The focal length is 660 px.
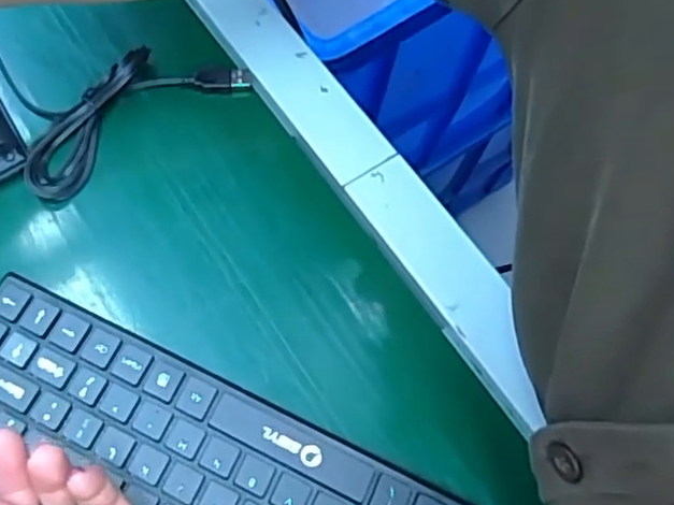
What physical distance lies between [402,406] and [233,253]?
0.407 feet

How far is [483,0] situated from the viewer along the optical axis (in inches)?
11.02

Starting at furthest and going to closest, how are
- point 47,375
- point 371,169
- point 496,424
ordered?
point 371,169 → point 496,424 → point 47,375

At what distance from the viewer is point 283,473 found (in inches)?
12.54

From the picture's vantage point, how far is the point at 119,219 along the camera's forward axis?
0.37 meters

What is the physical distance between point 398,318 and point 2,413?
21.5 cm

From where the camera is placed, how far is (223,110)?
0.41 metres

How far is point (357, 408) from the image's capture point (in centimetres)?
35.0

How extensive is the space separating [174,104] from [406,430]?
0.773 ft

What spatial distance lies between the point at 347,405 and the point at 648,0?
0.727 ft

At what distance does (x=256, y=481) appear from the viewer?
0.31m

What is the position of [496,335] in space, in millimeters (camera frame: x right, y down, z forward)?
(78, 44, 362)

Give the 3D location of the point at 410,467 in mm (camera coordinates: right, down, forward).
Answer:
(33, 107, 337)

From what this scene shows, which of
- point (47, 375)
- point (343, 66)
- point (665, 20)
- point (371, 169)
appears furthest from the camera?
point (343, 66)

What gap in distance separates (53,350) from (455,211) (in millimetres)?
887

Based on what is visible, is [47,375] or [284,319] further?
[284,319]

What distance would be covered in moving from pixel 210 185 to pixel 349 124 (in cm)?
9.2

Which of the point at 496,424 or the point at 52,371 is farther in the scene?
the point at 496,424

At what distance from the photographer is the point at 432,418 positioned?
1.164 feet

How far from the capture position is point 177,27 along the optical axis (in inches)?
16.74

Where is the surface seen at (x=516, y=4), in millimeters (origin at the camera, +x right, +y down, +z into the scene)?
(64, -92, 266)

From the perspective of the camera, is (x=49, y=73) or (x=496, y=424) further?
(x=49, y=73)

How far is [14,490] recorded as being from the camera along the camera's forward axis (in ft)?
0.77
